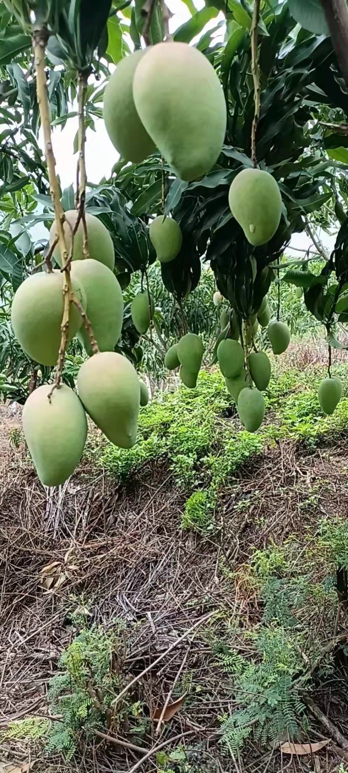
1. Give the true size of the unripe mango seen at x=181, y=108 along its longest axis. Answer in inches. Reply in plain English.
I'd guess 5.1 inches.
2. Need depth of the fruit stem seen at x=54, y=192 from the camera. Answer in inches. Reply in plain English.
The fruit stem seen at x=54, y=192 sits about 28.4 inches away.
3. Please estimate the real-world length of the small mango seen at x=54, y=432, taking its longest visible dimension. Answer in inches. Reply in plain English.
I'd guess 4.1 inches.
